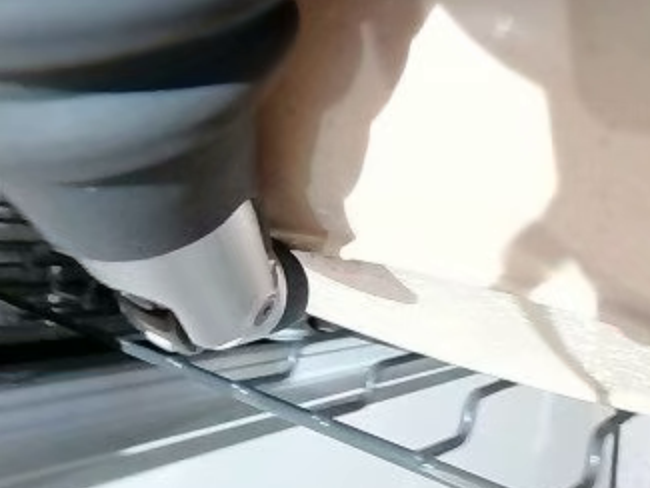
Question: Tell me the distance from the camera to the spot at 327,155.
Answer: approximately 94 mm

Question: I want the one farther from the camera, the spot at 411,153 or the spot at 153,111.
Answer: the spot at 411,153

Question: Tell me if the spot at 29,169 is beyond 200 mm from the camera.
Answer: no

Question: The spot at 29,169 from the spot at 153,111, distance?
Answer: approximately 14 mm

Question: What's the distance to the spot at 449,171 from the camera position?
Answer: approximately 88 mm

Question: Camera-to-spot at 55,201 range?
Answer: approximately 76 mm

